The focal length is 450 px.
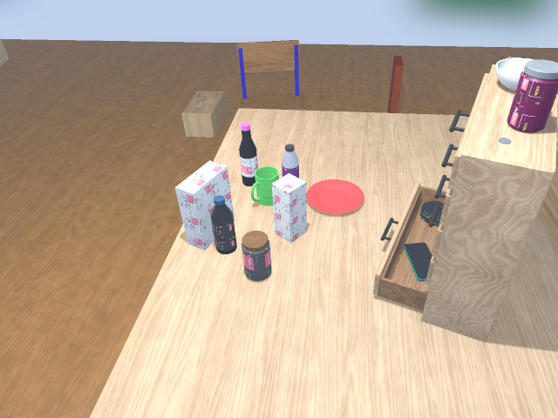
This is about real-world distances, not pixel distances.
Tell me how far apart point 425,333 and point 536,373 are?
249 millimetres

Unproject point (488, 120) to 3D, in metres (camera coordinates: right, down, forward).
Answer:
(0.433, -0.183, 0.913)

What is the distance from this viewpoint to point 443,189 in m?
1.54

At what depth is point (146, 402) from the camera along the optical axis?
38.55 inches

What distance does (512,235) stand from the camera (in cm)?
85.9

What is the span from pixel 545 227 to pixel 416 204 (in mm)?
403

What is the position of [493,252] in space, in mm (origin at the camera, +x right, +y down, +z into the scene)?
(439, 90, 901)

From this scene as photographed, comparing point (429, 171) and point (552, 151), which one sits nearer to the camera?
point (552, 151)

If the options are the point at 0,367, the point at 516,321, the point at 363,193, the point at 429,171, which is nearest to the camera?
the point at 516,321

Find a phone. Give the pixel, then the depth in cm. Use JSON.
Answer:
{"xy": [418, 259], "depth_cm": 124.7}

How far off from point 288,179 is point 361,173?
0.45 meters

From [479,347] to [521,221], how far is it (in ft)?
1.22

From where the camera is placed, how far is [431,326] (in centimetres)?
109.6

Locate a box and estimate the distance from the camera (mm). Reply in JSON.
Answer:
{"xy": [289, 207], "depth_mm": 1274}

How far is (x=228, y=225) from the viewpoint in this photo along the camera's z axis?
1.27m

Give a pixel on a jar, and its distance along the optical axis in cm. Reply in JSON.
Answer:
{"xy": [535, 95], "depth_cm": 81.7}

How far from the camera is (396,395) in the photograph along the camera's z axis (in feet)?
3.15

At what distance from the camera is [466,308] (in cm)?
101.9

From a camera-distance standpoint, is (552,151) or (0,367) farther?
(0,367)

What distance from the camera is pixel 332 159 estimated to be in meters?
1.72
